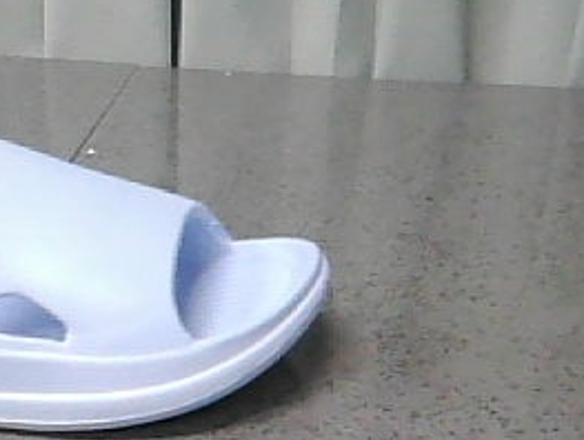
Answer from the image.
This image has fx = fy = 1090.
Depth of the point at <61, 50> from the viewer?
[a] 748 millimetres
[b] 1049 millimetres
a
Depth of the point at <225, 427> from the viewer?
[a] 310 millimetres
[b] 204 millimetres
a
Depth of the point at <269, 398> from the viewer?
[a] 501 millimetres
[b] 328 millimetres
b
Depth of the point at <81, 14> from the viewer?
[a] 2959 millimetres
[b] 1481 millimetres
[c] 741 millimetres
c
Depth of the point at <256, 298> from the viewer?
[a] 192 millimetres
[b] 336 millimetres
b
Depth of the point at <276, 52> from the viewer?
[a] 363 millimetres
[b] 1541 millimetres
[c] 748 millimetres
c
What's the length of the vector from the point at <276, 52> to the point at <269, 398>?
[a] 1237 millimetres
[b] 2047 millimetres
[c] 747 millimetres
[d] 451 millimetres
d
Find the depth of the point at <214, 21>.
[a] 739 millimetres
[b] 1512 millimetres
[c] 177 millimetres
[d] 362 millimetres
a
